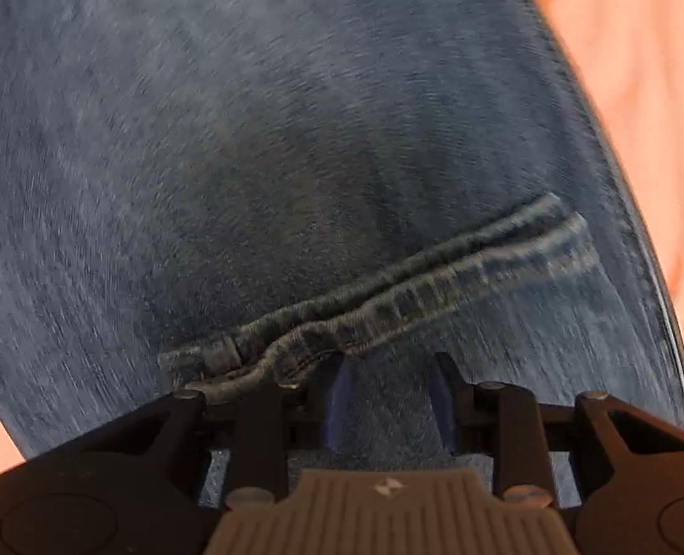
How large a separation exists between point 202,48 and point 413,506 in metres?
0.189

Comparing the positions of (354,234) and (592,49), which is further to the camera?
(592,49)

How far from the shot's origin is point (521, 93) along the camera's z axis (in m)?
0.186

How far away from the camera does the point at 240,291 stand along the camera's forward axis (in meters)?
0.157

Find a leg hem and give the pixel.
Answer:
[397, 293]

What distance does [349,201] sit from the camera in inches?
6.37

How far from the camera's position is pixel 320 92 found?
0.178 meters

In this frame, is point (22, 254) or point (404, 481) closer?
point (404, 481)

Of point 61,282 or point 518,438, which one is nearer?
point 518,438

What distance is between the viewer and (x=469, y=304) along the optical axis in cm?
16.0

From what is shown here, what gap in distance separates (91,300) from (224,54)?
11.4 cm

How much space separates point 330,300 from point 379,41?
0.372 feet

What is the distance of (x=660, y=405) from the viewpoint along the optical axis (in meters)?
0.172

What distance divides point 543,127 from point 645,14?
131mm

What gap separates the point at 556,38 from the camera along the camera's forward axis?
19.6 centimetres

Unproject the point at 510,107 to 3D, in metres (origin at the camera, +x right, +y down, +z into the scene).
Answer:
(0.072, -0.074, 0.185)

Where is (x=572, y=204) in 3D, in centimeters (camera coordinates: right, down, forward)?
(9.7, -3.1, 18.1)

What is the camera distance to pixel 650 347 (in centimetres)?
17.0
